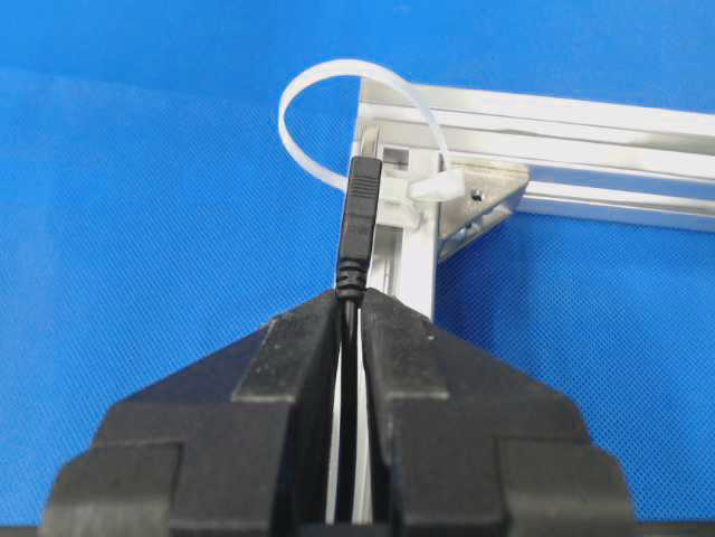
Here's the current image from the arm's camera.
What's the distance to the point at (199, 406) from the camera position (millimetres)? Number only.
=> 94
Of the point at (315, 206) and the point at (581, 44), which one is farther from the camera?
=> point at (581, 44)
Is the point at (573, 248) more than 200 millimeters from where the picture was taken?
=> yes
